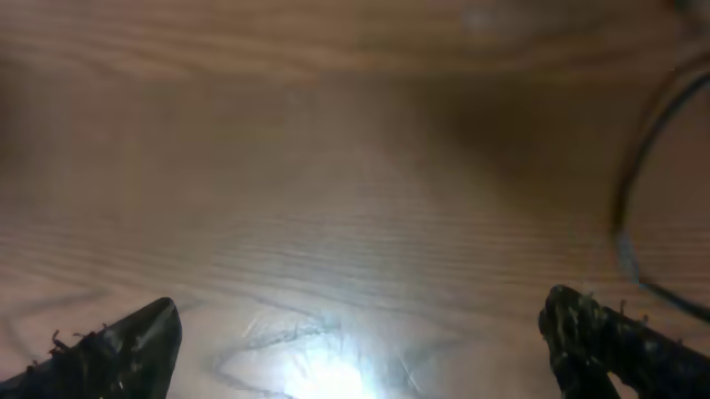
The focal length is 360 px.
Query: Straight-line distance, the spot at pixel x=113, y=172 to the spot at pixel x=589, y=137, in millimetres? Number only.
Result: 362
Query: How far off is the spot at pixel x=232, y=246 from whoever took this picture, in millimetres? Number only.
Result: 274
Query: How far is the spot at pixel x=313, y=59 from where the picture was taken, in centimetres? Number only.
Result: 27.6
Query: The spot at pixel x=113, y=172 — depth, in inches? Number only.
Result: 11.6
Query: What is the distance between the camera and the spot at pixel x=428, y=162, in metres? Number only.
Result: 0.257
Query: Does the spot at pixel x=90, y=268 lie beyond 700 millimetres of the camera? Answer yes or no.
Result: No
